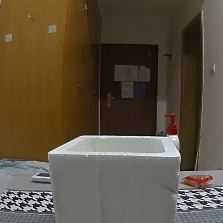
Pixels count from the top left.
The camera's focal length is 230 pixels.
Distance (the white foam box seen at (115, 195), the small red packet seen at (197, 179)) = 38 cm.
distance camera to the small red packet seen at (197, 179) = 57 cm.
lens-to-white foam box seen at (115, 195) distance = 28 cm.
